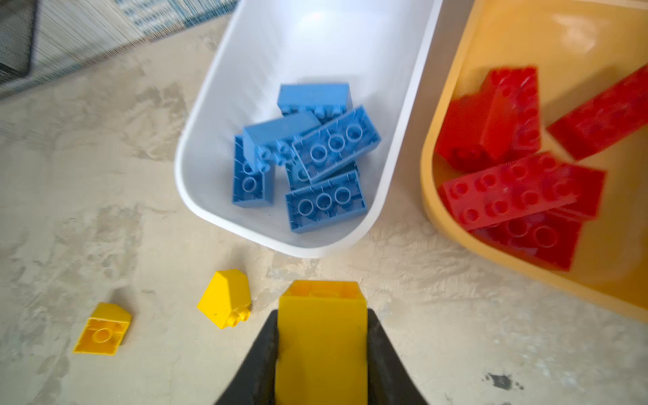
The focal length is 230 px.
Sweeping your eyes left to right across the picture, which one do you see second, the yellow lego at (226, 301) or the red lego at (527, 186)?
Answer:
the red lego
In a Cartesian frame with y pointing up over the image, would subtracting the y of the red lego at (527, 186) from the y of the yellow lego at (226, 301) give a negative or positive number?
Answer:
negative
With x increasing rightward in the image, would sorting the list [the yellow lego at (226, 301), the red lego at (527, 186)] by descending x leave it unchanged?
Answer:
no
